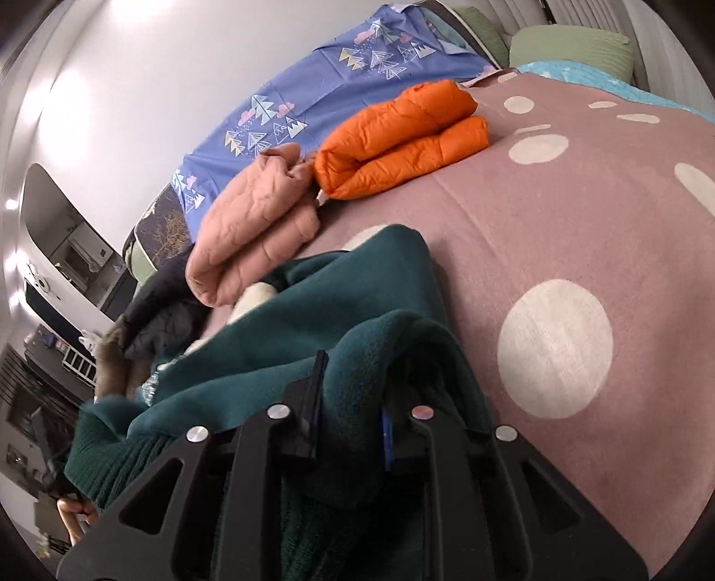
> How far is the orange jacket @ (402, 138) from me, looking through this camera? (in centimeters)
26.8 centimeters
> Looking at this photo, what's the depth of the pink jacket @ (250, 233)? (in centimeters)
30.8 centimeters
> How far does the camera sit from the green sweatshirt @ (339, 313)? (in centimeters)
16.6 centimeters
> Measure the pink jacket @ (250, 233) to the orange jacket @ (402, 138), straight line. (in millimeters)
204 millimeters
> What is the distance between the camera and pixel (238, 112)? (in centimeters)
90.3 centimeters
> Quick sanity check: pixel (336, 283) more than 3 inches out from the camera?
yes
